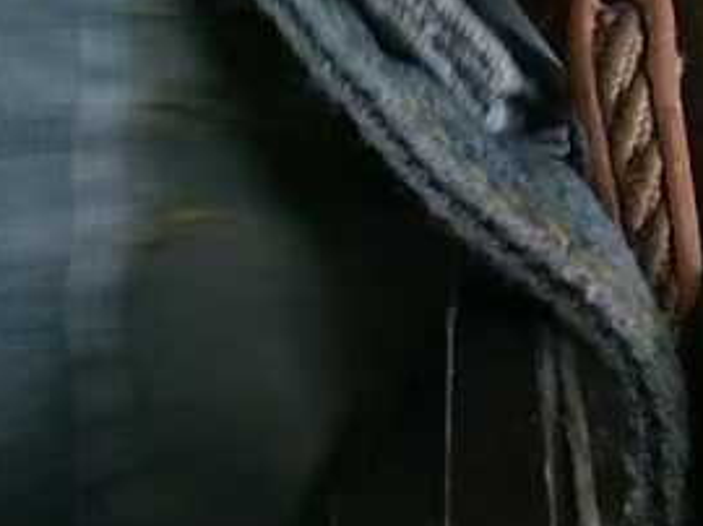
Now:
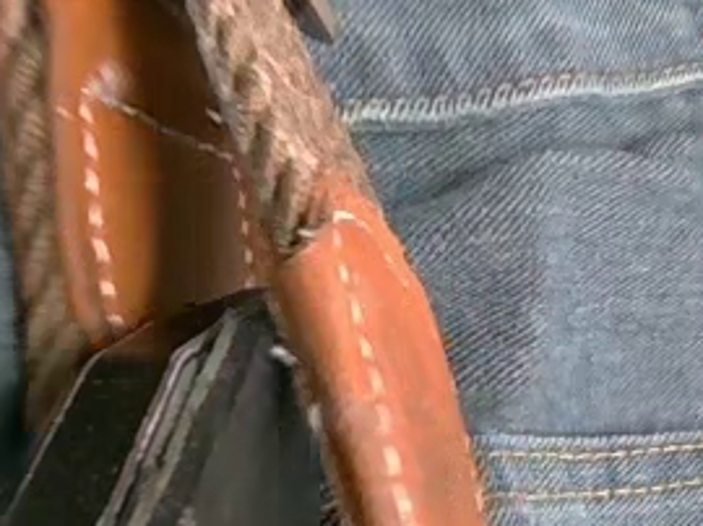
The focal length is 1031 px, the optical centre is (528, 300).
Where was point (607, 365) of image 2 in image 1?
out of view
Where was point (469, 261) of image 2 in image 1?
hidden
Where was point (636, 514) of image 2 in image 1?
out of view
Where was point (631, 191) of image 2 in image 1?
hidden
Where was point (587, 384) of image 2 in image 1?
out of view
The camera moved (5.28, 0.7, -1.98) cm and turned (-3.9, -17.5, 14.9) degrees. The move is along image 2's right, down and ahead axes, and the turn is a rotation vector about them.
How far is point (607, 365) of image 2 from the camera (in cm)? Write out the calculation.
Same point in image 1: out of view, so can't triangulate
Depth by eye ≈ 17.4 cm
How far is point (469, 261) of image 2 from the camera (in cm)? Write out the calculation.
Same point in image 1: hidden, so can't triangulate
Depth by eye ≈ 16.0 cm
